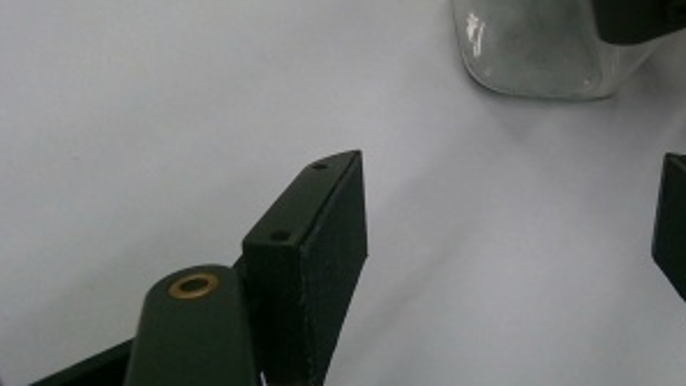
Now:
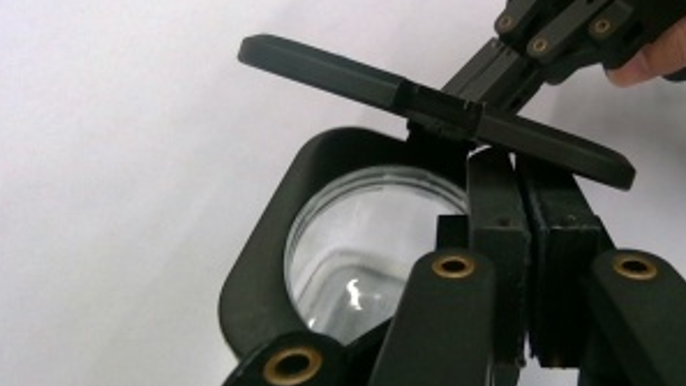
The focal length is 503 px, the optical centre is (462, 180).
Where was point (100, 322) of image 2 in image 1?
out of view
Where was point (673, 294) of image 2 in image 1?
on the gripper
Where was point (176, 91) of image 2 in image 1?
out of view
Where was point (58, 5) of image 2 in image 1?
out of view
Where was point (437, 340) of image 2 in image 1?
on the gripper
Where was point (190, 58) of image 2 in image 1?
out of view
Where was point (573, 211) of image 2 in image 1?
on the gripper
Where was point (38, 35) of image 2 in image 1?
out of view
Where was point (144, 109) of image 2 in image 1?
out of view
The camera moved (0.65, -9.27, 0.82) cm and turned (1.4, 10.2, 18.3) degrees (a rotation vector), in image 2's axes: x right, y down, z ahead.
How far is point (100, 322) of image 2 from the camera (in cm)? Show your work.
In image 1: out of view, so can't triangulate
Estimated depth ≈ 17.9 cm
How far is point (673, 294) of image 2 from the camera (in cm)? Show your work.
In image 1: it moves with the camera, so can't triangulate
Estimated depth ≈ 6.7 cm
